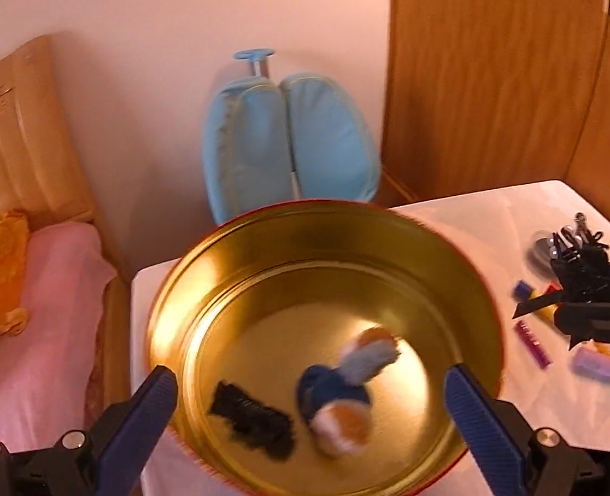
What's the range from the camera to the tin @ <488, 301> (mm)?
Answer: 228mm
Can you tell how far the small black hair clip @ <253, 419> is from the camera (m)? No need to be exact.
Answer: 0.21m
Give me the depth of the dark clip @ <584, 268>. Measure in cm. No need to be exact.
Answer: 13cm
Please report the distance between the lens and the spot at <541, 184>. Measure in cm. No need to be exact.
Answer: 52cm
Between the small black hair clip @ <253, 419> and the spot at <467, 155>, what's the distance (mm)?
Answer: 871mm
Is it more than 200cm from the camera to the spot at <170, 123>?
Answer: no
